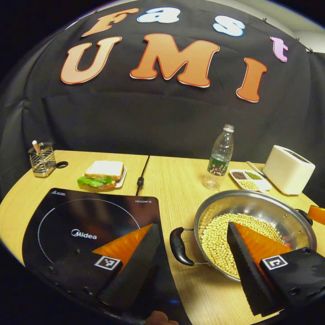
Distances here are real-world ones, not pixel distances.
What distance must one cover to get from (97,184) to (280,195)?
23.91 inches

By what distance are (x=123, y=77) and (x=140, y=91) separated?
0.119 meters

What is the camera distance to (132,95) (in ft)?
1.887

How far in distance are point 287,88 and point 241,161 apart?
0.532 m

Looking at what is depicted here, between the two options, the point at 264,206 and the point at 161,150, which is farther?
the point at 161,150

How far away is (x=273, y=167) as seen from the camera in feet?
1.500

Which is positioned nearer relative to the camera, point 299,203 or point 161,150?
point 299,203

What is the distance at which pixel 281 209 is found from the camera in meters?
0.245

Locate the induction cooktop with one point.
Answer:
(83, 225)

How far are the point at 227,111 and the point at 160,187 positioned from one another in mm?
464

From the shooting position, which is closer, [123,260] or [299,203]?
[123,260]

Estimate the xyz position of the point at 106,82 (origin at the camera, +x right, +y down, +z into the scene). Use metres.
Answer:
(-0.279, -0.404, 0.531)

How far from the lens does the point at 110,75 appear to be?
0.514 meters

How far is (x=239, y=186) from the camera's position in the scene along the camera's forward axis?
0.440 m

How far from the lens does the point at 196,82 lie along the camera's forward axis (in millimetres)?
513

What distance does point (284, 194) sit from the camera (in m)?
0.392

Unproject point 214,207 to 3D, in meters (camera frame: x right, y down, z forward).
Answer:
(0.106, 0.108, 0.277)

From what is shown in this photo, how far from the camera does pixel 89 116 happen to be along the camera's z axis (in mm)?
604
